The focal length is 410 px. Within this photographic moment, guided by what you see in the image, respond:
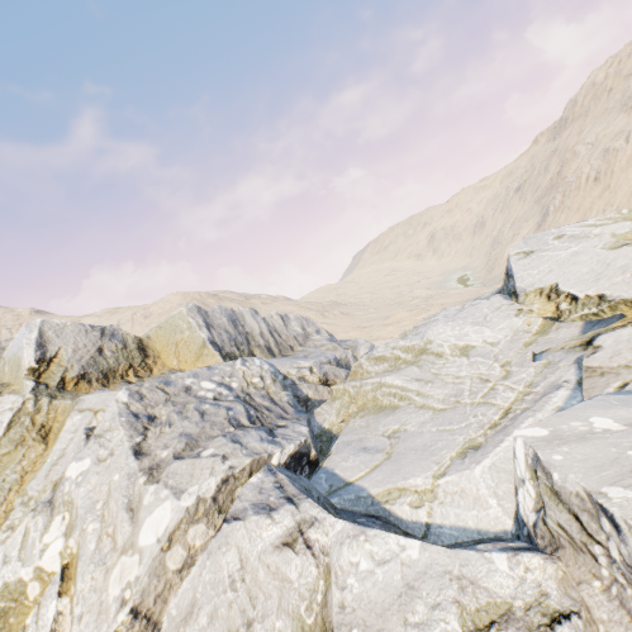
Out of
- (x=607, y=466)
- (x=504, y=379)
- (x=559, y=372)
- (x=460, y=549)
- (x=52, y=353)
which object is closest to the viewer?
(x=607, y=466)

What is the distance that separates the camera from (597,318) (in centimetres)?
964

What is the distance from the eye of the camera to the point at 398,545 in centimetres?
537

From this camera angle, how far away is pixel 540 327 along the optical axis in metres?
10.9

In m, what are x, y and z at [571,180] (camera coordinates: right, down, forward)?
(44.88, -23.78, 68.31)

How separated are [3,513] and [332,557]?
1377cm

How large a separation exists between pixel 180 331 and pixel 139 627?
565 inches

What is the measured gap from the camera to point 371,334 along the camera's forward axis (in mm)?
52361

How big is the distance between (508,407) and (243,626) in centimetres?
626

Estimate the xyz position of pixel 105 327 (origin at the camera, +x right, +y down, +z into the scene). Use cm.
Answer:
(-1002, 49, 1968)

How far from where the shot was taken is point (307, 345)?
27.2m

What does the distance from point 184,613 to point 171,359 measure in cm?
1535

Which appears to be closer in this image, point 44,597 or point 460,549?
point 460,549

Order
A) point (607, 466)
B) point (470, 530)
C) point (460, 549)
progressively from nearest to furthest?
point (607, 466) < point (460, 549) < point (470, 530)

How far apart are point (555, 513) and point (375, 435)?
6824mm

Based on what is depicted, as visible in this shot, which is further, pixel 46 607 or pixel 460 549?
pixel 46 607

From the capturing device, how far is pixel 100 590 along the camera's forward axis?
726 centimetres

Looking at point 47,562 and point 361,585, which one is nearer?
point 361,585

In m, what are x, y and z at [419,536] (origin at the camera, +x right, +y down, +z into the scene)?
(1.87, 3.92, 7.59)

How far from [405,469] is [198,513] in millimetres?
4121

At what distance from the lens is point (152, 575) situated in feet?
23.2

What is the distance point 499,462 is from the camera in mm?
7404

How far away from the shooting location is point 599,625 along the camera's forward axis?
4.31 metres
